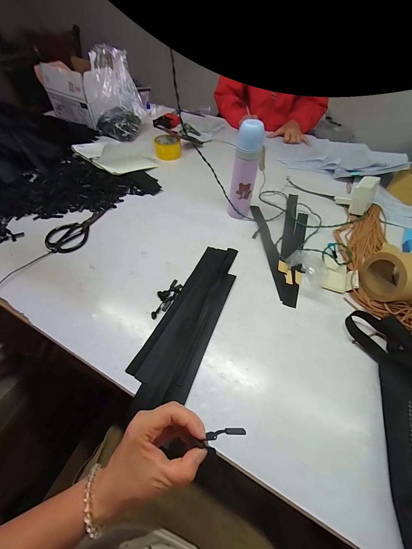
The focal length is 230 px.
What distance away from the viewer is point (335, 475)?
0.34m

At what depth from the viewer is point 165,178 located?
81.1 centimetres

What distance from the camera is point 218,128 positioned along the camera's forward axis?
108.6 centimetres

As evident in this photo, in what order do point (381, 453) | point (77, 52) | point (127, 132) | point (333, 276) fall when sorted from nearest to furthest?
point (381, 453) → point (333, 276) → point (127, 132) → point (77, 52)

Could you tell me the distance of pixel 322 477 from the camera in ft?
1.11

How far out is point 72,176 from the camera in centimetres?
69.8

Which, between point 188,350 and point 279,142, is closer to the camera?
point 188,350

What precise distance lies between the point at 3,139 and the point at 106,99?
0.49 metres

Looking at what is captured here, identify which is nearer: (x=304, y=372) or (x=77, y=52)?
(x=304, y=372)

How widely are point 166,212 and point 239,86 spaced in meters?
0.87

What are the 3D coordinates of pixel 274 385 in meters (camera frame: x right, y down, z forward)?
(0.122, 0.199, 0.415)

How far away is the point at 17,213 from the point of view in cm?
65.0

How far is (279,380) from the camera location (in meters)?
0.42

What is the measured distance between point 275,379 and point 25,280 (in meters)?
0.57

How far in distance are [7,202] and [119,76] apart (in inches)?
29.20

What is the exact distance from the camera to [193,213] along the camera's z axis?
70.6cm

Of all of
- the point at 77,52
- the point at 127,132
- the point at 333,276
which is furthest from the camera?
the point at 77,52

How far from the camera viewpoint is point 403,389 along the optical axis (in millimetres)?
372

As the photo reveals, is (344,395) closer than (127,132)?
Yes

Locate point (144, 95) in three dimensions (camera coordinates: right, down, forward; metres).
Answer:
(-0.324, -0.948, 1.224)

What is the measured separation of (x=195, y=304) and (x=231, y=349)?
0.12m

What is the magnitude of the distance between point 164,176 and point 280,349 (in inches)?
26.93

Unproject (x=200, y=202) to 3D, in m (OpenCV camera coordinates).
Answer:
(-0.019, -0.227, 0.735)
